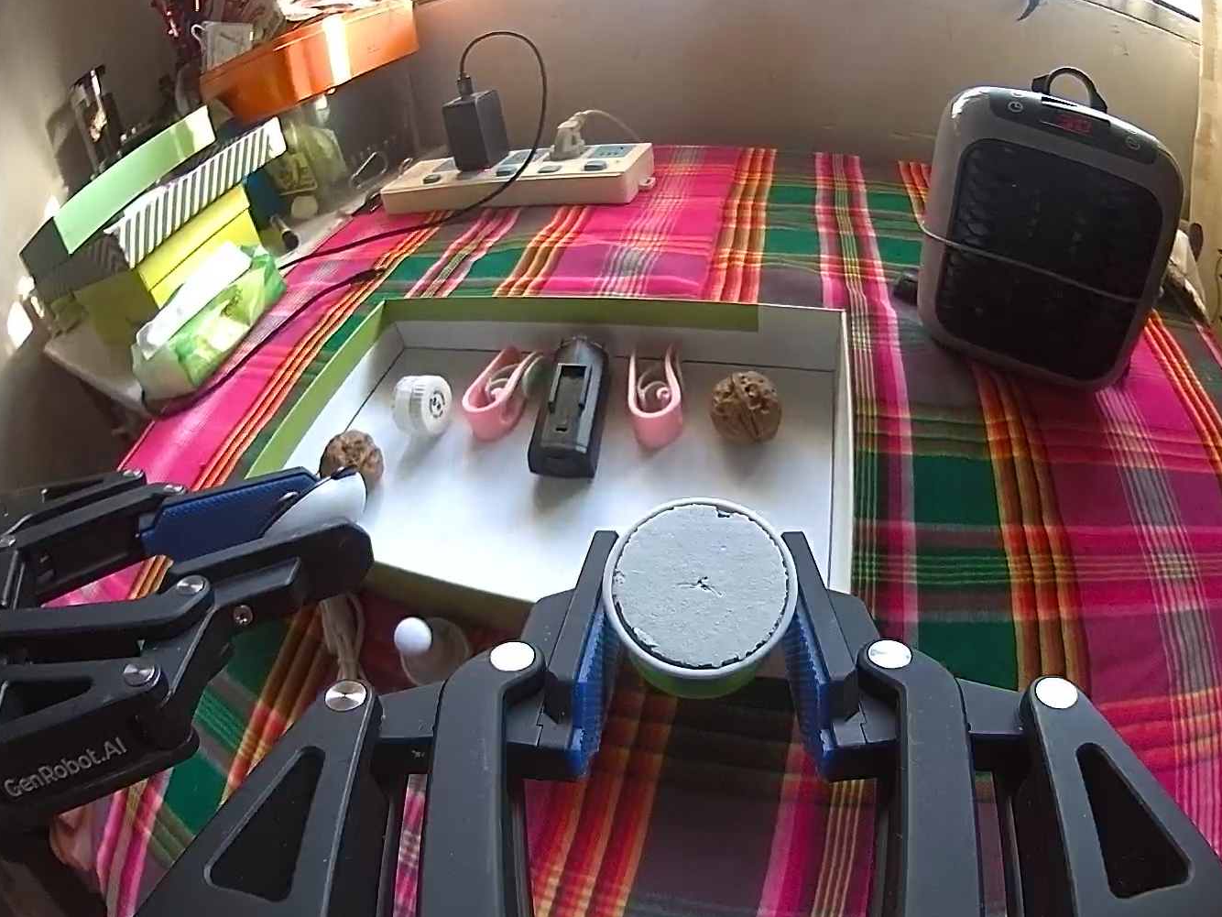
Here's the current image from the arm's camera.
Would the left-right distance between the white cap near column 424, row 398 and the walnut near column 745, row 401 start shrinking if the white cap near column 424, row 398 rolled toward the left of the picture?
No.
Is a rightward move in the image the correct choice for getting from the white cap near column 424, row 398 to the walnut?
Yes.
